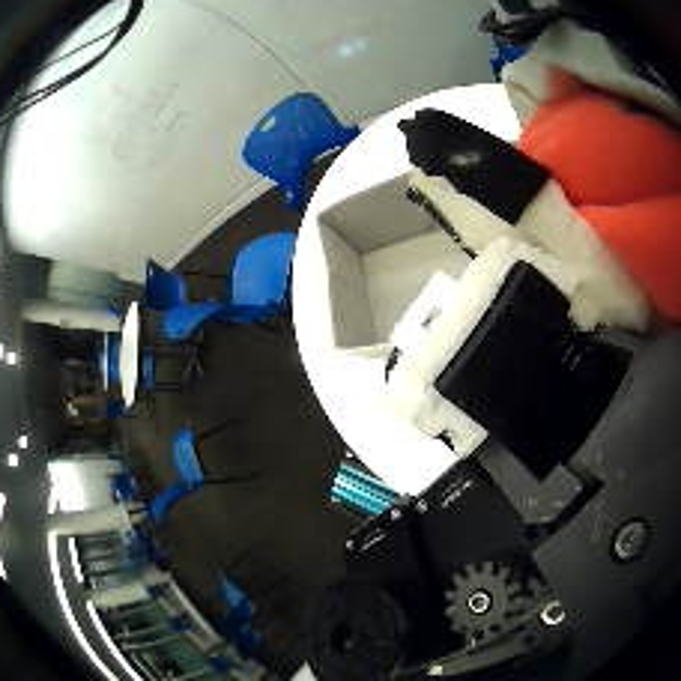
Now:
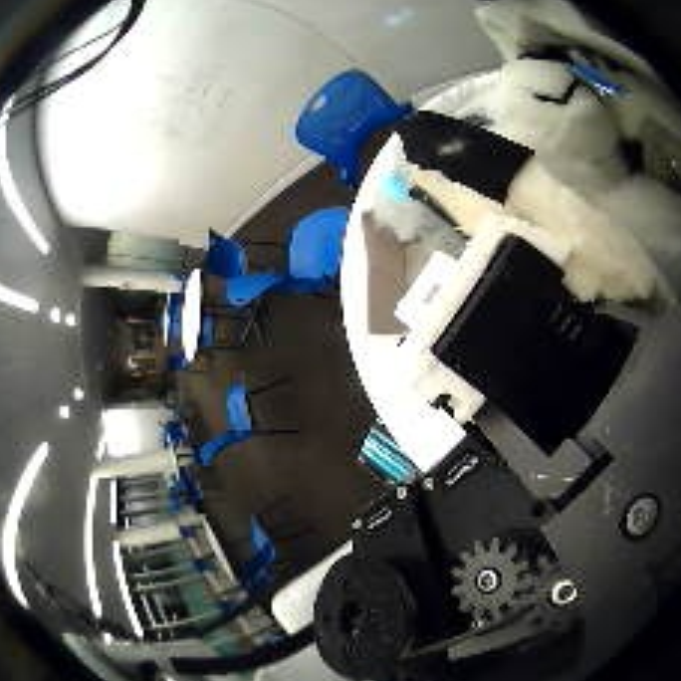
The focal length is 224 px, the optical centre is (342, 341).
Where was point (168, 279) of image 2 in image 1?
[105, 316]
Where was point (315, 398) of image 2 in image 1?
[268, 439]
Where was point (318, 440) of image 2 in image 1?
[277, 483]
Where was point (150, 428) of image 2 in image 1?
[98, 481]
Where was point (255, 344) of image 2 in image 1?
[198, 384]
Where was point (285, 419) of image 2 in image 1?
[238, 465]
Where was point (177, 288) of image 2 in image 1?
[114, 326]
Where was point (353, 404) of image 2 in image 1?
[312, 447]
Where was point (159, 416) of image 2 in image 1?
[106, 468]
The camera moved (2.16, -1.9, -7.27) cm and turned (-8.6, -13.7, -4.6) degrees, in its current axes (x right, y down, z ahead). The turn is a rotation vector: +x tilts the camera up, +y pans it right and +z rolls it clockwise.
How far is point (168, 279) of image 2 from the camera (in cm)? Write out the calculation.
In image 1: (105, 316)
Lens distortion: too large to triangulate
Depth by eye ≈ 455.3 cm
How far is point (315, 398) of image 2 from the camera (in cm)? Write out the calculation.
In image 1: (268, 439)
Lens distortion: too large to triangulate
Depth by eye ≈ 192.1 cm
